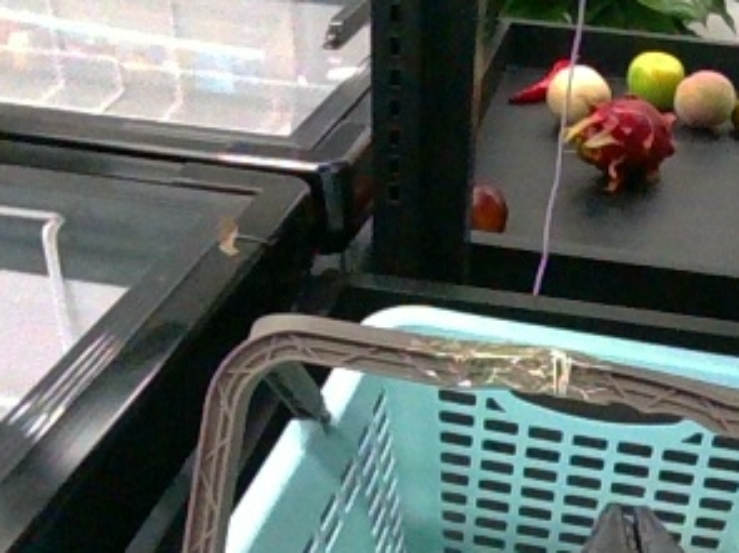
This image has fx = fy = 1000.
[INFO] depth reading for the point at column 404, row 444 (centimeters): 63.2
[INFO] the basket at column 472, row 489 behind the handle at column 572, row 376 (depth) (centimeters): 29.0
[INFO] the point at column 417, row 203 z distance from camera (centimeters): 87.1
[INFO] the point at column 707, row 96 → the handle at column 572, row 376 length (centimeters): 111.5
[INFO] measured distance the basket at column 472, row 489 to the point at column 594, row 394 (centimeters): 31.0
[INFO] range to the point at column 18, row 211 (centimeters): 87.7
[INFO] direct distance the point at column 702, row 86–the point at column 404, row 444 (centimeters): 92.3
